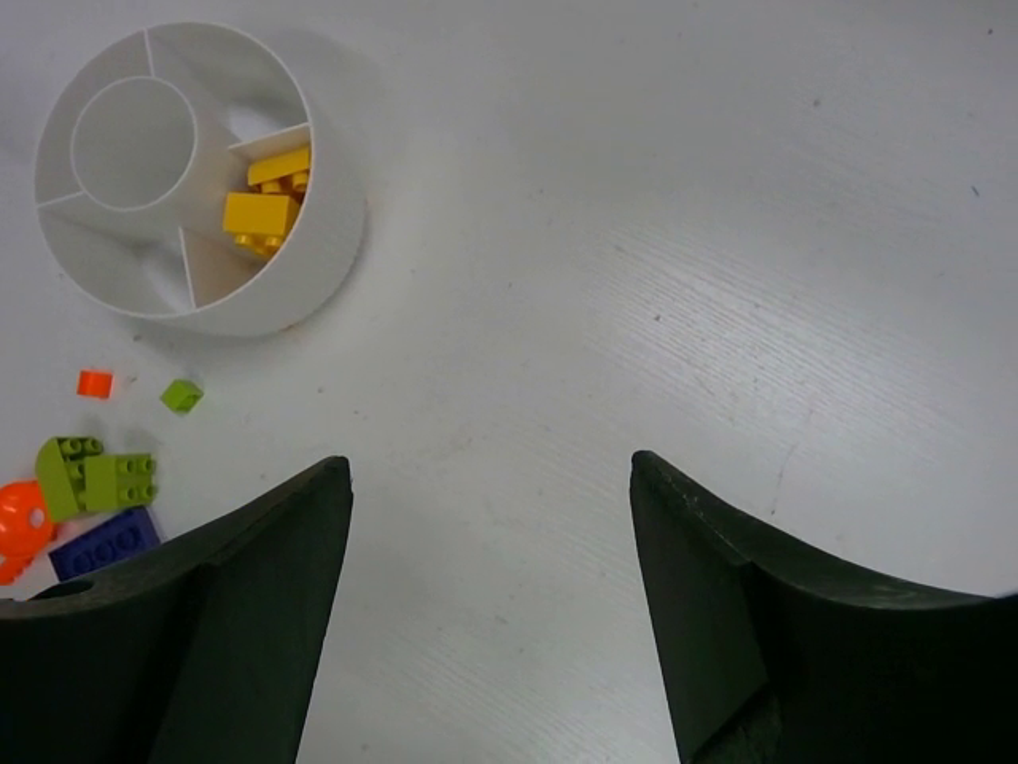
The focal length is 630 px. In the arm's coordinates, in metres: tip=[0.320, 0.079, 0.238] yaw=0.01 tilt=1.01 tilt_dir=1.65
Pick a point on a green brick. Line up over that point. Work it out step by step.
Green brick: pixel (118, 481)
Going straight down, the gripper lands at: (546, 469)
Gap right in the image ≈ -0.249 m
Gap up in the image ≈ -0.007 m
Image right, in the arm's axes = (cos(yaw), sin(yaw)) = (cos(0.01), sin(0.01)) = (1.000, 0.010)
Image up, in the arm's axes = (-sin(yaw), cos(yaw)) = (-0.010, 1.000)
Move = gap right × image right + gap up × image up = -0.249 × (1.000, 0.010) + (-0.007) × (-0.010, 1.000) = (-0.249, -0.009) m
Goal = tip + move = (0.320, 0.079) + (-0.249, -0.009) = (0.071, 0.070) m
Distance to move = √((-0.249)² + (-0.009)²) = 0.249 m
Lined up to begin with (within 0.02 m)? 0.249 ≥ 0.02, so no
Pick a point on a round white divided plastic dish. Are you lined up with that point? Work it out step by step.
Round white divided plastic dish: pixel (156, 131)
Going straight down, the gripper lands at: (546, 469)
Gap right in the image ≈ -0.178 m
Gap up in the image ≈ 0.161 m
Image right, in the arm's axes = (cos(yaw), sin(yaw)) = (cos(0.01), sin(0.01)) = (1.000, 0.010)
Image up, in the arm's axes = (-sin(yaw), cos(yaw)) = (-0.010, 1.000)
Move = gap right × image right + gap up × image up = -0.178 × (1.000, 0.010) + 0.161 × (-0.010, 1.000) = (-0.180, 0.159) m
Goal = tip + move = (0.320, 0.079) + (-0.180, 0.159) = (0.140, 0.238) m
Distance to move = √((-0.180)² + 0.159²) = 0.240 m
Lined up (within 0.02 m)? 0.240 ≥ 0.02, so no
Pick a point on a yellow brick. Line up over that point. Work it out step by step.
Yellow brick: pixel (291, 163)
Going straight down, the gripper lands at: (546, 469)
Gap right in the image ≈ -0.115 m
Gap up in the image ≈ 0.145 m
Image right, in the arm's axes = (cos(yaw), sin(yaw)) = (cos(0.01), sin(0.01)) = (1.000, 0.010)
Image up, in the arm's axes = (-sin(yaw), cos(yaw)) = (-0.010, 1.000)
Move = gap right × image right + gap up × image up = -0.115 × (1.000, 0.010) + 0.145 × (-0.010, 1.000) = (-0.116, 0.144) m
Goal = tip + move = (0.320, 0.079) + (-0.116, 0.144) = (0.204, 0.223) m
Distance to move = √((-0.116)² + 0.144²) = 0.185 m
Lined up to begin with (within 0.02 m)? 0.185 ≥ 0.02, so no
